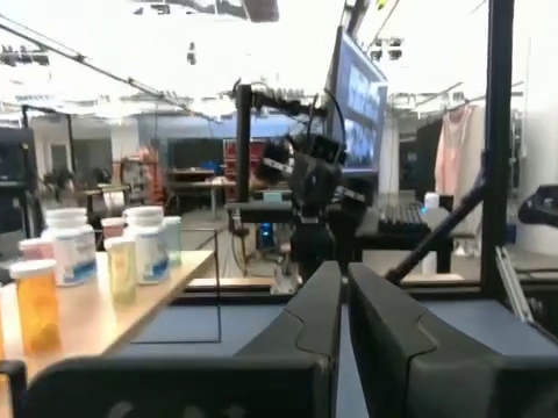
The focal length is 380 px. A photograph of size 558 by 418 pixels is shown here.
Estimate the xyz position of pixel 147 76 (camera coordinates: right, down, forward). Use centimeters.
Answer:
(-162.1, -164.8, 480.5)

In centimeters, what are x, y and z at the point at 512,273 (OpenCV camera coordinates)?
(43.7, 12.1, 66.6)

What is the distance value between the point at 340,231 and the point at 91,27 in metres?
4.104

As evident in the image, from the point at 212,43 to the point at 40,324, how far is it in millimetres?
4775

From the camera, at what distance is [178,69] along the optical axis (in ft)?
15.608

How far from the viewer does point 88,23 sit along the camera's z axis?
157.32 inches

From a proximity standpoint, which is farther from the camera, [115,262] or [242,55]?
[242,55]

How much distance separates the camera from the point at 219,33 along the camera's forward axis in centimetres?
443.2

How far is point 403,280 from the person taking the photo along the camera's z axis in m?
0.802

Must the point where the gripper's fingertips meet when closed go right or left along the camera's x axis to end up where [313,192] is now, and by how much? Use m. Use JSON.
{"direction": "right", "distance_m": 0.035}

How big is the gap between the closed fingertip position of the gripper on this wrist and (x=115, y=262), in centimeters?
30.5

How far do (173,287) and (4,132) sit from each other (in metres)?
4.186

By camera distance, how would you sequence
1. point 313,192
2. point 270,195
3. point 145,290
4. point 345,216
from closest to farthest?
point 145,290 < point 313,192 < point 345,216 < point 270,195

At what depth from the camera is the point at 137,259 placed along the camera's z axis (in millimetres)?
419

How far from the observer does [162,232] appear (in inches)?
17.10

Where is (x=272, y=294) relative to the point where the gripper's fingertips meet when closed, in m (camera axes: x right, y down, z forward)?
(-0.030, 0.151, 0.646)

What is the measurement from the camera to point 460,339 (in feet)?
0.198

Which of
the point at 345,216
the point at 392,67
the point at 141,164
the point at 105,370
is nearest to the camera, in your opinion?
the point at 105,370

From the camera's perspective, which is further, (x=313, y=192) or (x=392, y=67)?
(x=392, y=67)

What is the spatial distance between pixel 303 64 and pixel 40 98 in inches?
123.69

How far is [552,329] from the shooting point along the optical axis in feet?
2.340

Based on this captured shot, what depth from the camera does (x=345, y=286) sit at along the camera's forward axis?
0.306ft

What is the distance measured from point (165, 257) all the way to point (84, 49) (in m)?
4.828

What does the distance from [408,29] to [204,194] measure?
10.784ft

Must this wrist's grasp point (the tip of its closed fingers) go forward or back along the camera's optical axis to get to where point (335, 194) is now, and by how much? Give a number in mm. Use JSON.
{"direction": "forward", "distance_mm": 500}

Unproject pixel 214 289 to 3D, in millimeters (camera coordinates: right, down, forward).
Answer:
(-134, 171, 806)

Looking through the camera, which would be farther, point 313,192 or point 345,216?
point 345,216
